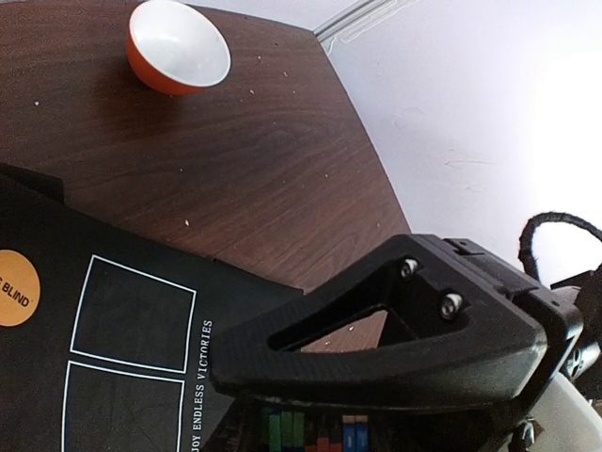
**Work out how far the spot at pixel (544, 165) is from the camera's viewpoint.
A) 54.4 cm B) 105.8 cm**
A

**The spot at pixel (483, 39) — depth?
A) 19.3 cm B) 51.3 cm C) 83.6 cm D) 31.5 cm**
B

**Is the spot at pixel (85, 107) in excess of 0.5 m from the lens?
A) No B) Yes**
A

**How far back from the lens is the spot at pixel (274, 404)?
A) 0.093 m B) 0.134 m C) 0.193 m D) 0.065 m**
D

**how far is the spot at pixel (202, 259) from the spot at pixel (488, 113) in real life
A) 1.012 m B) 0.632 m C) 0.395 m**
B

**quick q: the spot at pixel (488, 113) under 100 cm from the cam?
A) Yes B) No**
A

